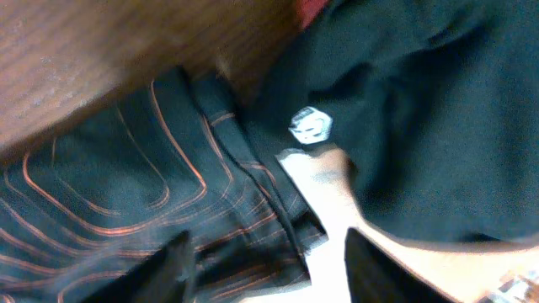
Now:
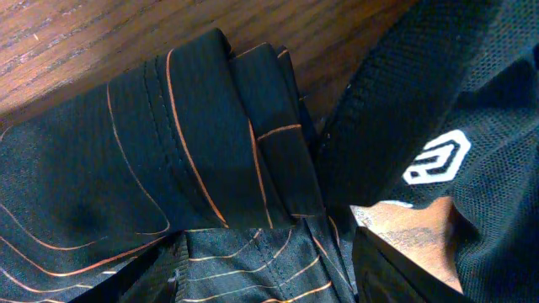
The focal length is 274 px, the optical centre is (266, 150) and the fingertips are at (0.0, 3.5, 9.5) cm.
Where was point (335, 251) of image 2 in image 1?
[274, 190]
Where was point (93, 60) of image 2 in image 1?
[100, 87]
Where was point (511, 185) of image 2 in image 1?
[371, 133]
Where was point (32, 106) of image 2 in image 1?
[63, 122]
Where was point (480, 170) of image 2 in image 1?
[348, 129]
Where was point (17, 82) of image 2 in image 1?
[50, 108]
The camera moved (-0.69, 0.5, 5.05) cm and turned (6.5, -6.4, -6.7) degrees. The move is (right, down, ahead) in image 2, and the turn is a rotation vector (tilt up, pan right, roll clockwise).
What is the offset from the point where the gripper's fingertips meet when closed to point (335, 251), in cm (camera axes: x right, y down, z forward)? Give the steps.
In image 1: (274, 190)
Lens distortion: small
Without the rotation = (274, 190) rotated by (-6.5, 6.4, 6.7) degrees = (299, 225)
Disparity in x = 299 − 335 = -36 px
Pixels from centre = 299 − 266 = 33 px
Depth = (focal length × move right − pixels from centre × move ahead) ÷ disparity = (274 × (-0.69) − 33 × 5.05) ÷ (-36) = (-189.06 − 166.65) ÷ (-36) = -355.71 ÷ (-36) = 9.9 cm
Right of the camera = (x − centre x) × depth ÷ focal length = (335 − 266) × 9.9 ÷ 274 = 2.5 cm
Down from the camera = (y − centre y) × depth ÷ focal length = (251 − 150) × 9.9 ÷ 274 = 3.6 cm
From the fingertips = (right, down, depth) − fingertips = (2.5, 3.6, 9.9) − (0.0, 3.5, 9.5) = (2.5, 0.1, 0.4) cm
Would closing now pinch that exact spot? maybe
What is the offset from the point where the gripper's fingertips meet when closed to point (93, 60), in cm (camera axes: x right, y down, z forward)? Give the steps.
In image 1: (100, 87)
Lens distortion: small
Without the rotation = (100, 87) rotated by (-6.5, 6.4, 6.7) degrees = (148, 106)
Disparity in x = 148 − 93 = 55 px
Pixels from centre = 148 − 266 = -118 px
Depth = (focal length × move right − pixels from centre × move ahead) ÷ disparity = (274 × (-0.69) − (-118) × 5.05) ÷ 55 = (-189.06 − (-595.9)) ÷ 55 = 406.84 ÷ 55 = 7.4 cm
Right of the camera = (x − centre x) × depth ÷ focal length = (93 − 266) × 7.4 ÷ 274 = -4.7 cm
Down from the camera = (y − centre y) × depth ÷ focal length = (60 − 150) × 7.4 ÷ 274 = -2.4 cm
From the fingertips = (right, down, depth) − fingertips = (-4.7, -2.4, 7.4) − (0.0, 3.5, 9.5) = (-4.7, -5.9, -2.1) cm
Would closing now pinch that exact spot? no
